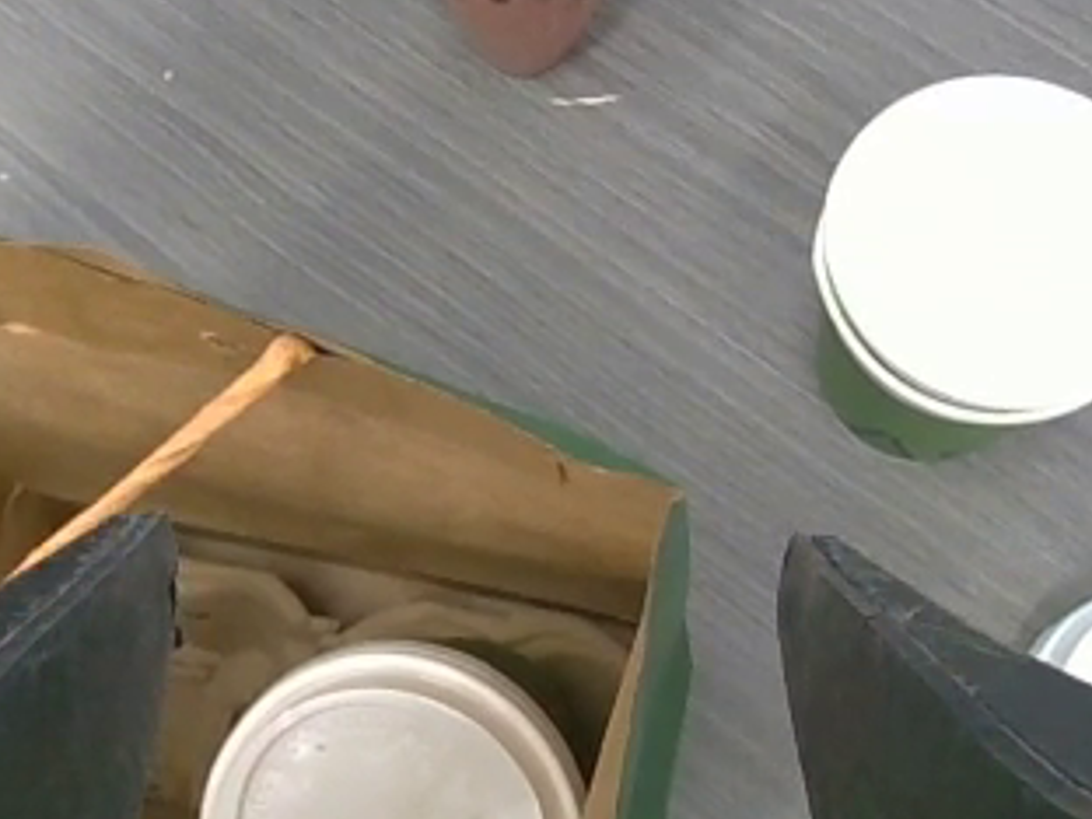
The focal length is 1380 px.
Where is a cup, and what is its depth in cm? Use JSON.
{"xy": [999, 260], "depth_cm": 33.9}
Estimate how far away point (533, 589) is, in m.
0.387
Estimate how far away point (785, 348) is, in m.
0.468
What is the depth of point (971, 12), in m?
0.495
